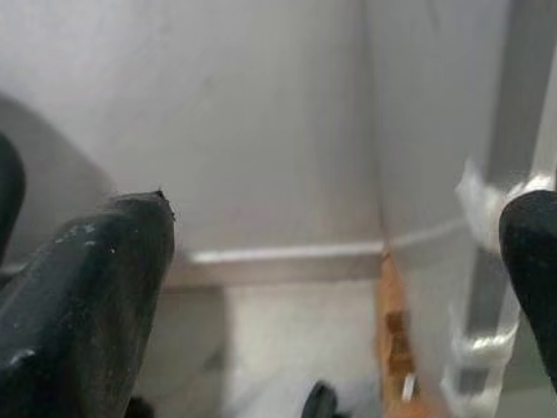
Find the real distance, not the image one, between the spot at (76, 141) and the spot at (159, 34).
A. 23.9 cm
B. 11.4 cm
A

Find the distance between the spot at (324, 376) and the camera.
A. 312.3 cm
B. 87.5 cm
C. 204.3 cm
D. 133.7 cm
B

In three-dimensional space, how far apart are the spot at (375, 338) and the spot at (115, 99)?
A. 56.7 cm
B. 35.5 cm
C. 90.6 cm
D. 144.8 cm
A

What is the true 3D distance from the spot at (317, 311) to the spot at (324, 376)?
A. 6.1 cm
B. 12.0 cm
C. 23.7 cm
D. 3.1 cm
B

